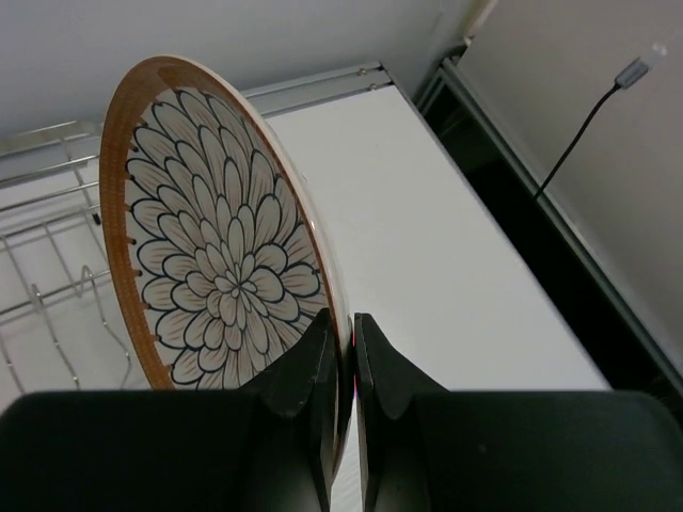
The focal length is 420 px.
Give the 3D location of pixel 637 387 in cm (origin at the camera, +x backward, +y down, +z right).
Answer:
(-68.2, 20.8, 47.4)

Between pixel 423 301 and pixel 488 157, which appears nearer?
pixel 423 301

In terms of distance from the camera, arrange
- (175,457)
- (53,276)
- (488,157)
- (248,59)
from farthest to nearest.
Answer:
(488,157)
(248,59)
(53,276)
(175,457)

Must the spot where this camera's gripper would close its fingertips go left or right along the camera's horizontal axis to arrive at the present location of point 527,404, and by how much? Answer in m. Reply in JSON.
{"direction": "right", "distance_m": 0.017}

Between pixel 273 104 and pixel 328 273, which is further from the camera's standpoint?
pixel 273 104

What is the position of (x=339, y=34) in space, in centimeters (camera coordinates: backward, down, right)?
(-55.4, -30.1, -1.2)

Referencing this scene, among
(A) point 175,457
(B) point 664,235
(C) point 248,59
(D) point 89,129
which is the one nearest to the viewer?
(A) point 175,457

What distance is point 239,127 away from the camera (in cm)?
15.9

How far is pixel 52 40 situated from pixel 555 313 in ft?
1.945

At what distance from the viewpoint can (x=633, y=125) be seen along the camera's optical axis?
22.19 inches

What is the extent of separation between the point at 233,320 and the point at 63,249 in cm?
25.2

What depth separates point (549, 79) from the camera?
630 millimetres

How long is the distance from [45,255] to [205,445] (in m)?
0.419

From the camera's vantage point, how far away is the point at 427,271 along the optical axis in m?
0.477

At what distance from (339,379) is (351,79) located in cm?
54.4

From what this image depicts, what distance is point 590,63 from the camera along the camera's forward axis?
577 mm

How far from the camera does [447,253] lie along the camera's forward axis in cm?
49.7

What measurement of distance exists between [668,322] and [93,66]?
817 millimetres

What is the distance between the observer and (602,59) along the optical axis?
1.844 ft

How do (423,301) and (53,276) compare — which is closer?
(53,276)

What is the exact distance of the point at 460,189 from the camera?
545 millimetres

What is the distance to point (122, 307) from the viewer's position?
0.780ft

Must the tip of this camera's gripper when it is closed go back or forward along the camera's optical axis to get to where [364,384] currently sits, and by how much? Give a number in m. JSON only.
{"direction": "back", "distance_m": 0.063}

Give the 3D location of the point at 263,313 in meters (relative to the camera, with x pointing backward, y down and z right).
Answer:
(-0.199, 0.025, -0.041)

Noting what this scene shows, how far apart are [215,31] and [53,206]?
0.793 feet

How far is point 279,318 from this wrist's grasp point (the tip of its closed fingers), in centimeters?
5.1

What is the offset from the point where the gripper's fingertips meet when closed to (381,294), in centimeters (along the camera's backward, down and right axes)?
(-29.9, 1.4, 3.7)
